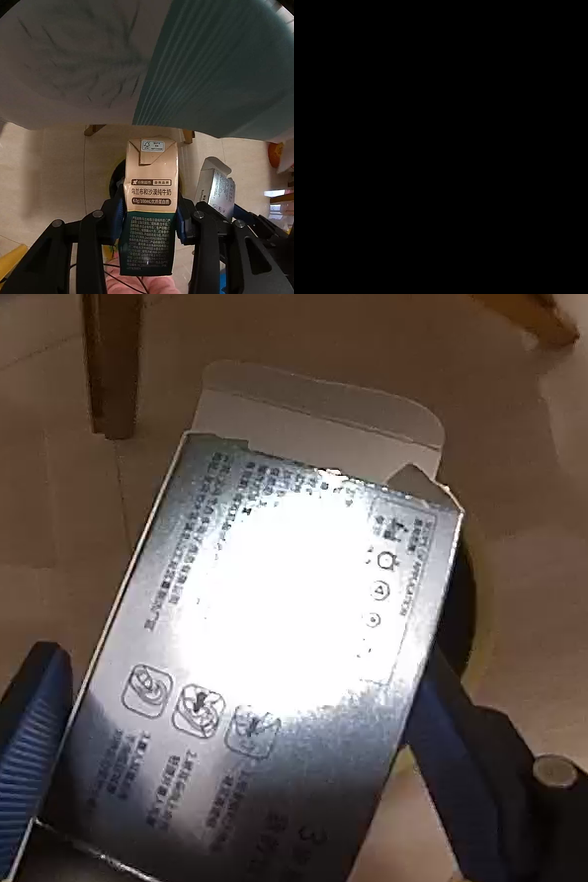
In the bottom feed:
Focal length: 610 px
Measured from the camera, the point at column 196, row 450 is 0.121 m away.
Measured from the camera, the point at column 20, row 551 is 0.721 m away.
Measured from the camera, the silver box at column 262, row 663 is 0.110 m away.
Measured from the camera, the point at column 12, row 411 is 0.731 m away.
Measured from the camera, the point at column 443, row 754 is 0.099 m away.
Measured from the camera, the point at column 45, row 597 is 0.708 m away.
